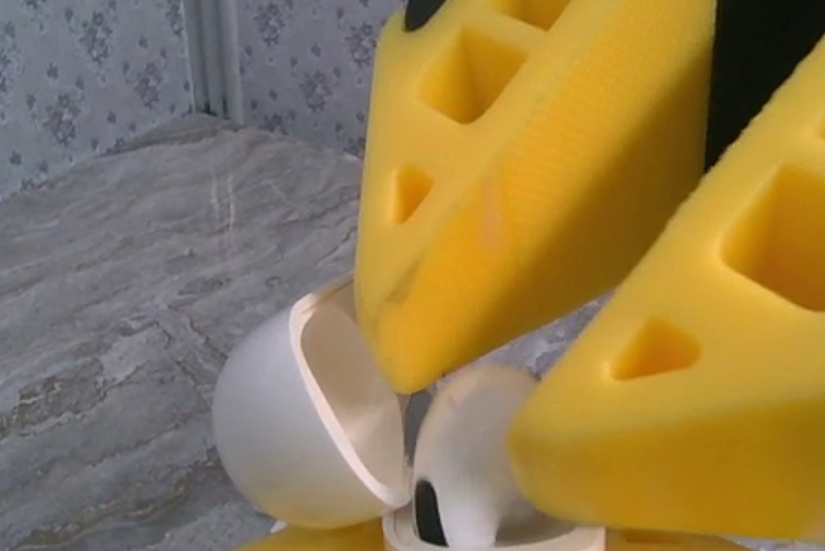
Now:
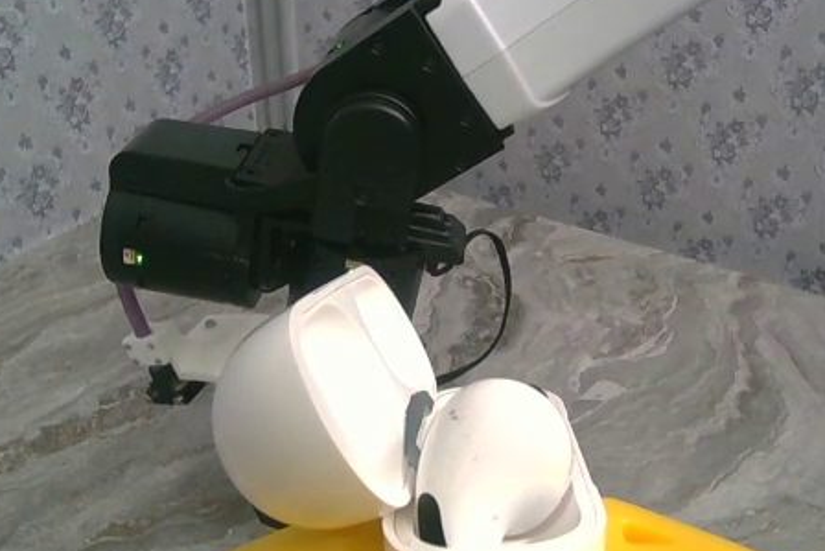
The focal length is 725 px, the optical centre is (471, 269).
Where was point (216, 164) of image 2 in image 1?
moved
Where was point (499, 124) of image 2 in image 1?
moved
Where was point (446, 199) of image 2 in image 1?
hidden
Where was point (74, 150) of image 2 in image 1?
out of view
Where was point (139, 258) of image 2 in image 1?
moved
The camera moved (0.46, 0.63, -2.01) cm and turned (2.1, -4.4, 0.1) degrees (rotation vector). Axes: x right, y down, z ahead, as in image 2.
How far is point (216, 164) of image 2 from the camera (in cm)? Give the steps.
Match in image 1: it moved, so can't triangulate
Estimated depth ≈ 25.6 cm
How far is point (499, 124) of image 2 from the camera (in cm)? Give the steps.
Match in image 1: it moved, so can't triangulate
Estimated depth ≈ 24.0 cm
